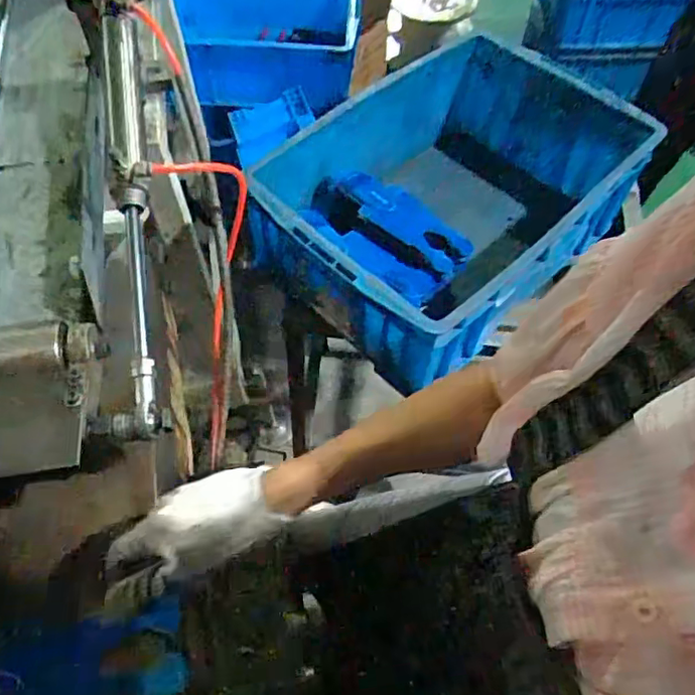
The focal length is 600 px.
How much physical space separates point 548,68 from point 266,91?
0.799m

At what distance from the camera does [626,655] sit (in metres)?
0.253

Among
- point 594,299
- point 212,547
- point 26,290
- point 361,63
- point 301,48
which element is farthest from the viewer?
point 361,63

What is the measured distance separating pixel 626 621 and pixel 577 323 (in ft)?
0.484

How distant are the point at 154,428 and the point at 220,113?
1.237 metres

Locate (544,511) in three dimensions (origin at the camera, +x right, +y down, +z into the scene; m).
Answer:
(0.102, 0.085, 0.311)

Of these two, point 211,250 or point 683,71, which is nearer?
point 211,250

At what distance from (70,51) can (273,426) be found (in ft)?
2.934

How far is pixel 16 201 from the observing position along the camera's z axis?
2.008 feet

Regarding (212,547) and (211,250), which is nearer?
(212,547)

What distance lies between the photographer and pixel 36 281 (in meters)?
0.535

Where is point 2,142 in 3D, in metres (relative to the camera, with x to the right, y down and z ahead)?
(-0.380, -0.226, 0.660)

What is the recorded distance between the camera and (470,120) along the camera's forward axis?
0.873 metres

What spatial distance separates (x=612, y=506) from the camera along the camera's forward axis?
0.268 metres

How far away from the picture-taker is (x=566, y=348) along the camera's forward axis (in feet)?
1.083

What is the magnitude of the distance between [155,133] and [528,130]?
0.536 m

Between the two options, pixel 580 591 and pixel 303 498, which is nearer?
pixel 580 591

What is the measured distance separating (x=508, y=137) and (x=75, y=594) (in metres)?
0.801

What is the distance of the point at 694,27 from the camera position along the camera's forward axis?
2.984 ft

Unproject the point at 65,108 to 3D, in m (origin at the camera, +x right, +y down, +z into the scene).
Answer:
(-0.314, -0.267, 0.670)

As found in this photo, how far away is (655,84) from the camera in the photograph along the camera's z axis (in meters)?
0.972

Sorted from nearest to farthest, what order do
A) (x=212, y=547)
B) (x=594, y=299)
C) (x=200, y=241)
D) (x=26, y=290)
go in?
(x=594, y=299) < (x=212, y=547) < (x=26, y=290) < (x=200, y=241)

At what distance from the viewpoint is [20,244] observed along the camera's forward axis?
57.8 cm
